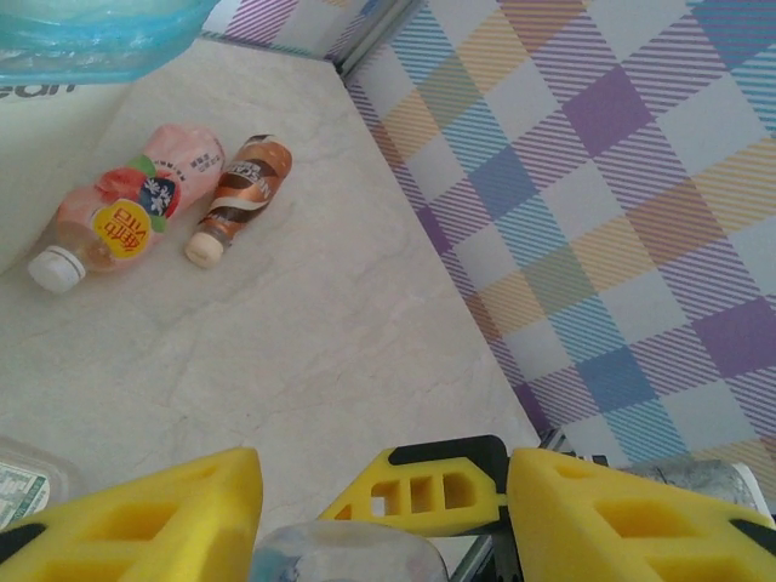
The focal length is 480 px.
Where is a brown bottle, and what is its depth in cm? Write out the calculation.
Pixel: (249, 184)
Edge pixels: (217, 188), (257, 215)
Apparent span = √((257 − 217)² + (215 − 188)²) = 48 px
Actual span ≈ 4.6 cm
Depth = focal length × actual span / apparent span = 480 × 4.6 / 48 = 46.0 cm
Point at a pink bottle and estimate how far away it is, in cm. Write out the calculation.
Pixel: (112, 218)
Edge pixels: (101, 176), (151, 245)
Apparent span = √((151 − 101)² + (245 − 176)²) = 85 px
Actual span ≈ 6.3 cm
Depth = focal length × actual span / apparent span = 480 × 6.3 / 85 = 35.6 cm
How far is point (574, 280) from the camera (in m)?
0.724
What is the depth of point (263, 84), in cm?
65.0
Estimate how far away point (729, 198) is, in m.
0.589
